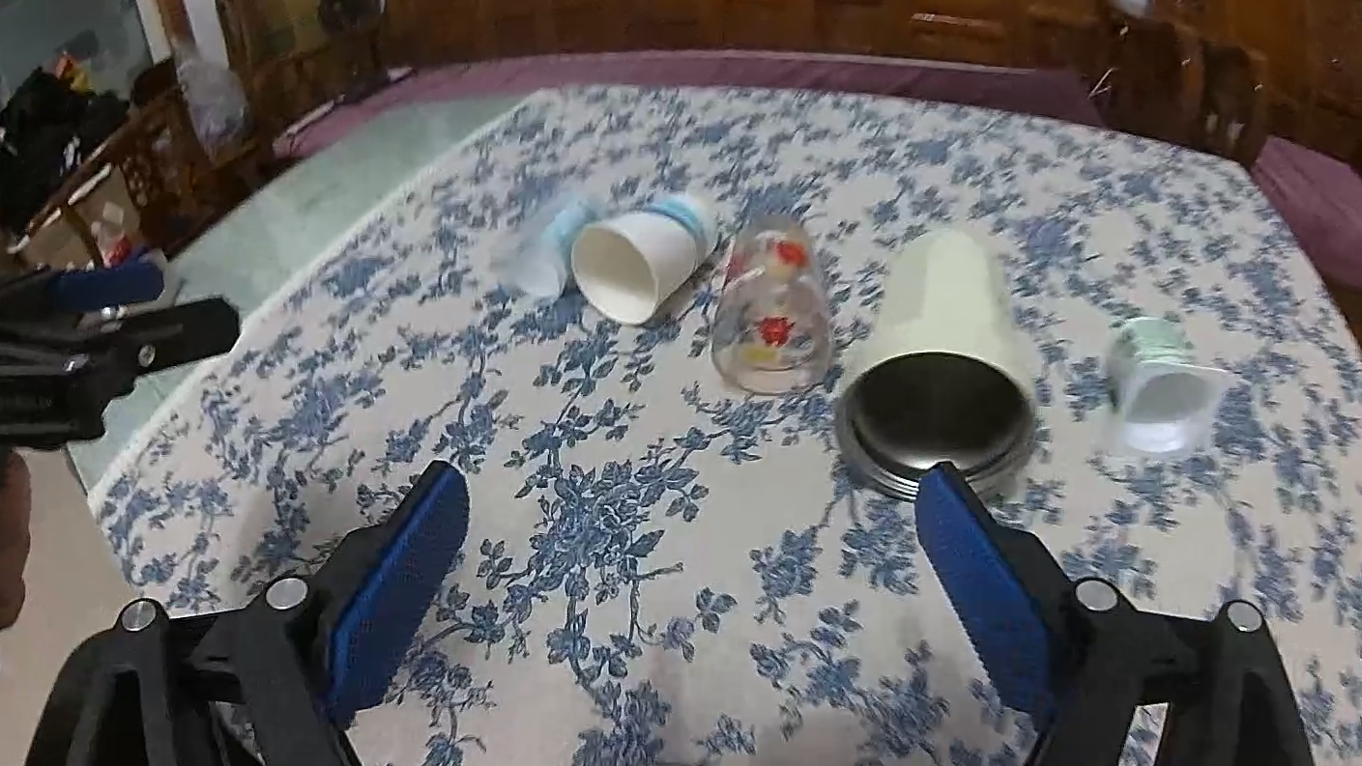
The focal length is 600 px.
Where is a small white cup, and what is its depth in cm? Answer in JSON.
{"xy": [633, 262], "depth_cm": 37.0}
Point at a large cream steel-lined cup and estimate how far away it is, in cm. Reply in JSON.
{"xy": [939, 383], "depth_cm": 26.3}
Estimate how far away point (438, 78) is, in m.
1.542
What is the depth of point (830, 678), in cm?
20.2
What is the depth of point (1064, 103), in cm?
90.4
